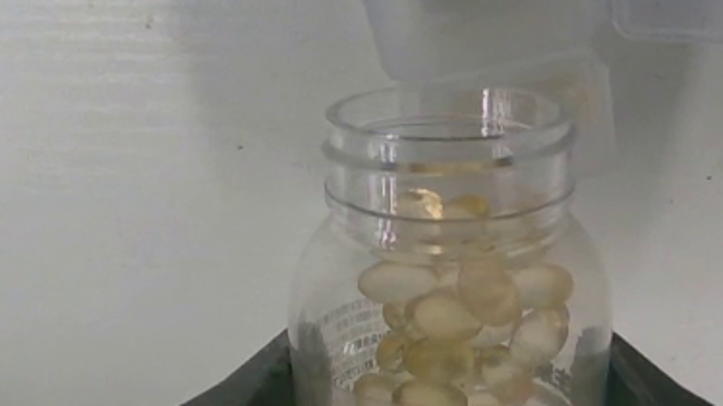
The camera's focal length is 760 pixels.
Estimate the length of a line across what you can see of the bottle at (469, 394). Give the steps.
Physical size ≈ 4.8 cm
Opposite edges: (296, 394), (604, 394)
Size in the image = 604 − 296 = 308 px
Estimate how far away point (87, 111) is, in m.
0.161
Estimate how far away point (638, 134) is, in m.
0.172
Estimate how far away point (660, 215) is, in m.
0.189
